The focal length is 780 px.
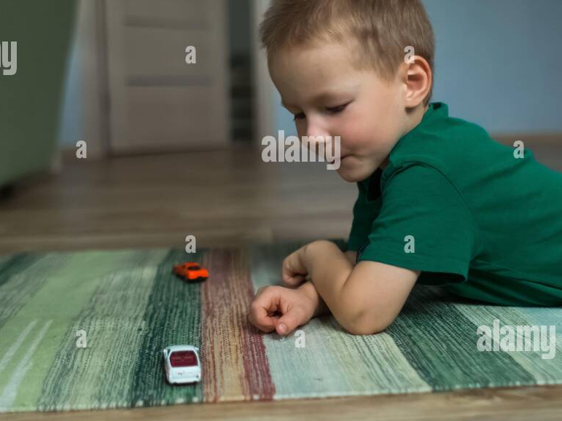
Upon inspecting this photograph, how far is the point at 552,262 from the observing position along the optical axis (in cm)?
91

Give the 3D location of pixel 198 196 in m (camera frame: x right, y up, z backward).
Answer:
(-0.24, 0.04, -2.25)

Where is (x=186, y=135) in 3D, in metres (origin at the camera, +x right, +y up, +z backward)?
(-0.51, 0.41, -4.19)

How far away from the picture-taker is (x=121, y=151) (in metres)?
3.91

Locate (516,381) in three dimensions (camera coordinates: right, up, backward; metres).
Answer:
(0.22, -0.16, -0.72)

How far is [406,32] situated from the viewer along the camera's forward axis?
2.88 ft

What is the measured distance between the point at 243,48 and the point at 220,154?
403 cm

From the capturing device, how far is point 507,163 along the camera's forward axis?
885 mm

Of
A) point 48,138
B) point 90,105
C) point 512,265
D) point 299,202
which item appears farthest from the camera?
point 90,105

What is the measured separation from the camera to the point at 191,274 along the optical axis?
115 centimetres

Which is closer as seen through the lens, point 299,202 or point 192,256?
point 192,256

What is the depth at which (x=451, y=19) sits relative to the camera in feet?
13.2

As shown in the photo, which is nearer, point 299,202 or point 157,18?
point 299,202

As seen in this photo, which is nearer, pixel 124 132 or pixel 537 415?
pixel 537 415

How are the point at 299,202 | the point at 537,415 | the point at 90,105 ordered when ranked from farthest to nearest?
1. the point at 90,105
2. the point at 299,202
3. the point at 537,415

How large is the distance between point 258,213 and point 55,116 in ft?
3.45

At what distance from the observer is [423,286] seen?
1.09 meters

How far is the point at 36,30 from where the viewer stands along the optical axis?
7.03 ft

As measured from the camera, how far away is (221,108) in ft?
14.2

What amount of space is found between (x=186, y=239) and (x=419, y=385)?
0.89 meters

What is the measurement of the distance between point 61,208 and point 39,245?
1.79ft

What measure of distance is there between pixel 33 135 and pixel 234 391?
1779 millimetres

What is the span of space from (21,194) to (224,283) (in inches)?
55.6
